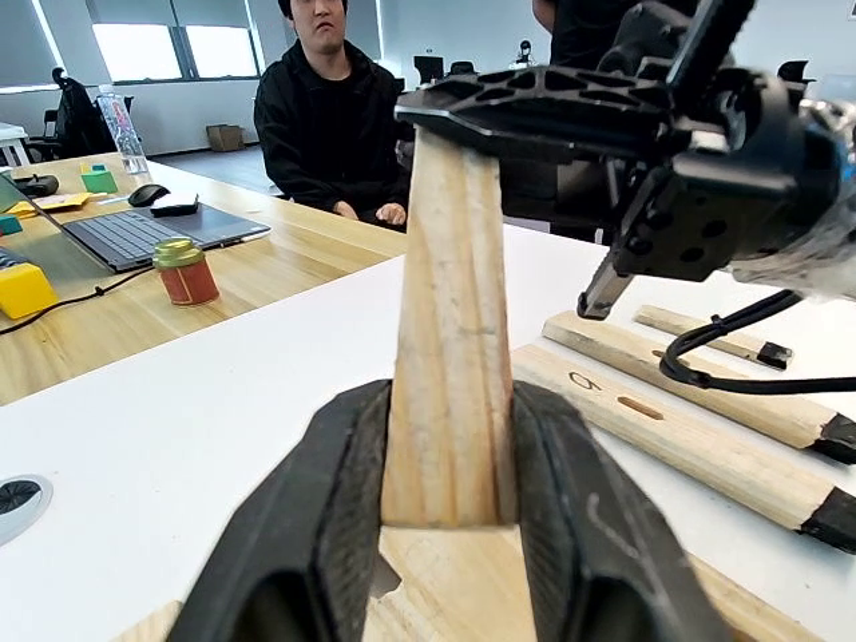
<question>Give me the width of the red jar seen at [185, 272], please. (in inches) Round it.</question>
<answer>2</answer>
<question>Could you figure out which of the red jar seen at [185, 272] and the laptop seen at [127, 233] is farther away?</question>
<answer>laptop</answer>
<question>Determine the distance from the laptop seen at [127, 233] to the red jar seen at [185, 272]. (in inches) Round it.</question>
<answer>13</answer>
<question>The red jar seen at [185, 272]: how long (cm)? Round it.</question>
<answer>8</answer>
